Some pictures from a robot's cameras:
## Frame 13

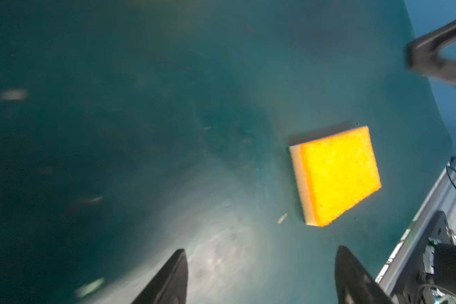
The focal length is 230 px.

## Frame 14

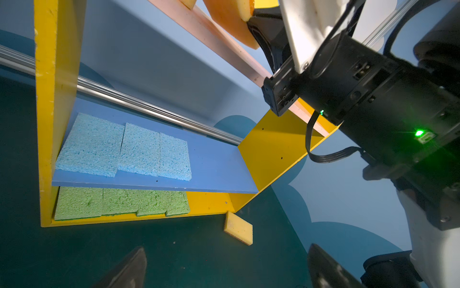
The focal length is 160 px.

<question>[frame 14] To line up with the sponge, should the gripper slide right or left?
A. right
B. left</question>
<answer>B</answer>
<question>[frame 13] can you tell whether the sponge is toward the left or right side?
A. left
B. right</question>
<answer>B</answer>
